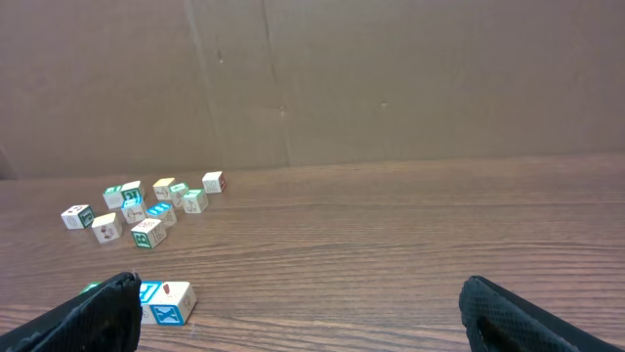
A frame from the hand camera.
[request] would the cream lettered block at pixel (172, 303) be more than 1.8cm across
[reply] Yes.
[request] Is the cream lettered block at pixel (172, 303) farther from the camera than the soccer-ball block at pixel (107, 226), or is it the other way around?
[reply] The soccer-ball block.
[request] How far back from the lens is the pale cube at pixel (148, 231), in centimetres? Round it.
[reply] 44cm.
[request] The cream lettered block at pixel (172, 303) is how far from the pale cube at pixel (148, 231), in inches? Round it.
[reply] 6in.
